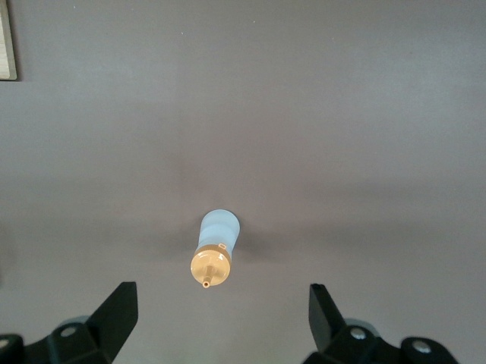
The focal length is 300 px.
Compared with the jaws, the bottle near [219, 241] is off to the left.
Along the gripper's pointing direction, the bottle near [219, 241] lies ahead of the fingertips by twenty-five centimetres.
